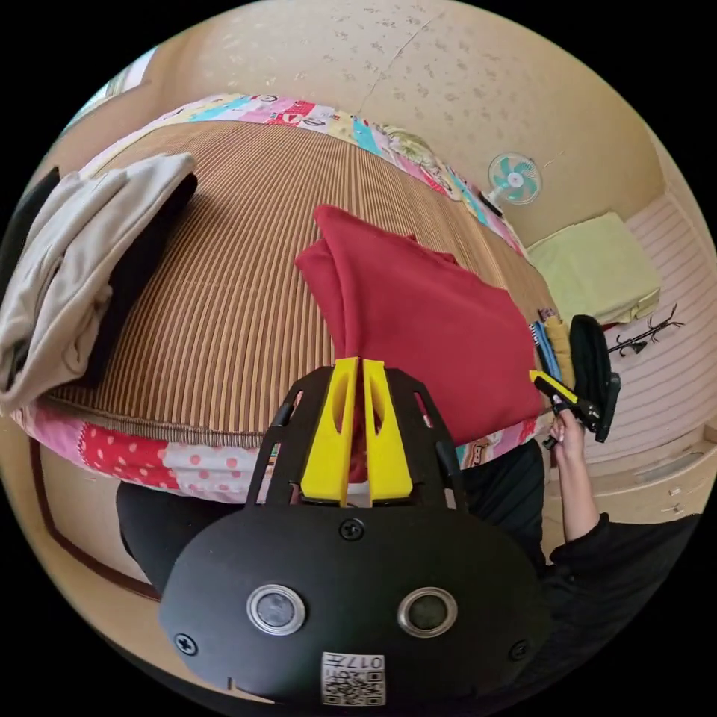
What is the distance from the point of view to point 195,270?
18.9 cm

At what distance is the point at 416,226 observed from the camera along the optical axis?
44.5 centimetres

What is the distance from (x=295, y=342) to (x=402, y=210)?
47.0 centimetres

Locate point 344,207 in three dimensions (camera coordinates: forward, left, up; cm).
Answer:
(34.5, 3.4, 31.7)

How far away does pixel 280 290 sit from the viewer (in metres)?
0.23

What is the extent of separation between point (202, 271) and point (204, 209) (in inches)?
5.56

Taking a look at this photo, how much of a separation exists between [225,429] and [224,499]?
8.6cm

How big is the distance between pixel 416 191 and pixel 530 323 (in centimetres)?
63.1

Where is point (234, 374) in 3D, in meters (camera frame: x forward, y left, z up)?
(0.182, 0.123, -0.007)

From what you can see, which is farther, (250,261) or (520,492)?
(520,492)

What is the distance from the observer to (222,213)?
225mm

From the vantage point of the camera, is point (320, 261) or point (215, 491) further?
point (320, 261)

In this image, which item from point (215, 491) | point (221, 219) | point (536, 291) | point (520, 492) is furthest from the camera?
point (536, 291)

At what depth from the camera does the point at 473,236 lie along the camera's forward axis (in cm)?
62.2

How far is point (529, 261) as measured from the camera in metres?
1.04

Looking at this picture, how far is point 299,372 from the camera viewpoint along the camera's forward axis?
0.21m

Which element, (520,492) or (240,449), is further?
(520,492)

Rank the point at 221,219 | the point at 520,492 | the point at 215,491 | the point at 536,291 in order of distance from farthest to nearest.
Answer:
1. the point at 536,291
2. the point at 520,492
3. the point at 221,219
4. the point at 215,491

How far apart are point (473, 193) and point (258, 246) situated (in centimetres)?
164.9

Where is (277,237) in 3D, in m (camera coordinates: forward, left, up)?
(0.253, 0.121, 0.186)

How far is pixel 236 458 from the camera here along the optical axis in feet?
0.54

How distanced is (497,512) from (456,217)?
38.11 inches

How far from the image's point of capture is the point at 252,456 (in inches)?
6.78
